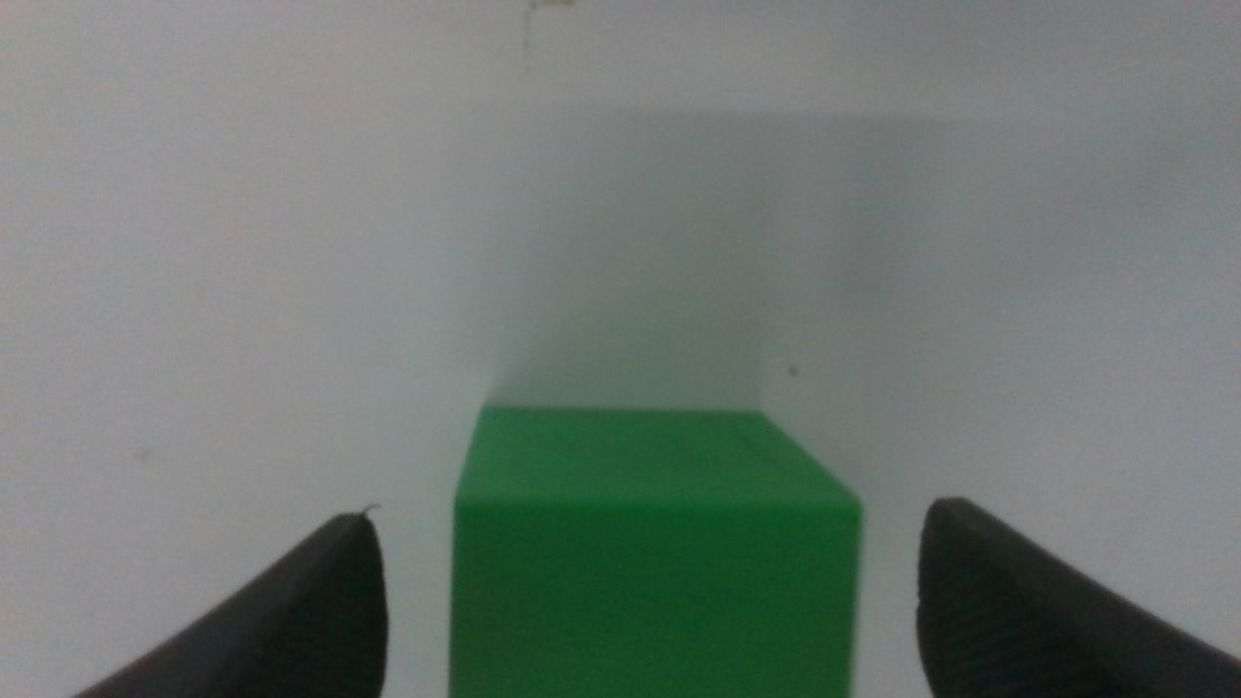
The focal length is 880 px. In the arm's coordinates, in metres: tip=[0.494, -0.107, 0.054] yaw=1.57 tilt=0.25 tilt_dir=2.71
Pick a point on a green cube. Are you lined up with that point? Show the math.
Green cube: pixel (656, 553)
Where the gripper would land: (657, 564)
Gap right in the image ~ -0.001 m
Gap up in the image ~ 0.004 m
Image right, in the arm's axes = (cos(yaw), sin(yaw)) = (cos(1.57), sin(1.57)) = (0.001, 1.000)
Image up, in the arm's axes = (-sin(yaw), cos(yaw)) = (-1.000, 0.001)
Move = gap right * image right + gap up * image up = -0.001 * (0.001, 1.000) + 0.004 * (-1.000, 0.001) = (-0.004, -0.001) m
New position = tip + move = (0.494, -0.107) + (-0.004, -0.001) = (0.490, -0.108) m
Length of the move = sqrt((-0.004)**2 + (-0.001)**2) = 0.004 m
Lined up (within 0.02 m)? 0.004 < 0.02, so yes
